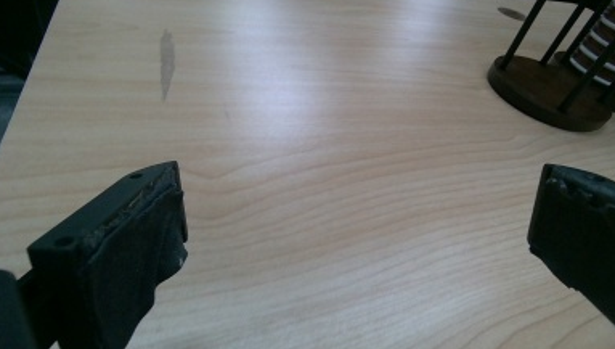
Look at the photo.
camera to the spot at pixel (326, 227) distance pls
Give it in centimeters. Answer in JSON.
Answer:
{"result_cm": 16.8}
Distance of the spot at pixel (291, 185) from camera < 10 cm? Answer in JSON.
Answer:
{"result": false}
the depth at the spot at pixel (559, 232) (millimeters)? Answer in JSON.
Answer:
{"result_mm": 79}
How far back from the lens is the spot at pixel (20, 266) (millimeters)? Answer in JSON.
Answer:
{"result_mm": 132}
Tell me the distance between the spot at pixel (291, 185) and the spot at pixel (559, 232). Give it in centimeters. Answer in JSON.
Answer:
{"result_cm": 12.4}
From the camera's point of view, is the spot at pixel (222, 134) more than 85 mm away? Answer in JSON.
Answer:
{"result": true}
